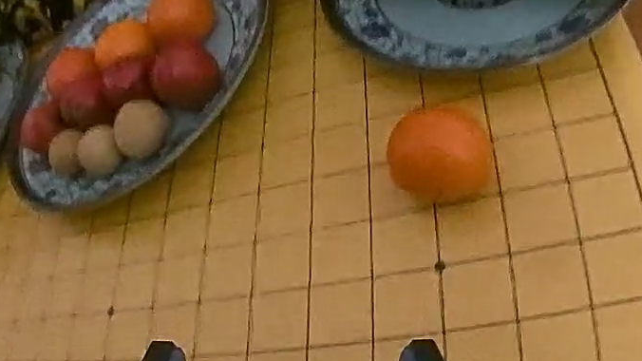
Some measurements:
Is the width of the orange located at (437, 147) above 5.2 cm? Return a boolean.
=> False
Guess how far the orange located at (437, 147) is from the lens. [centimetres]
=> 17.8 cm
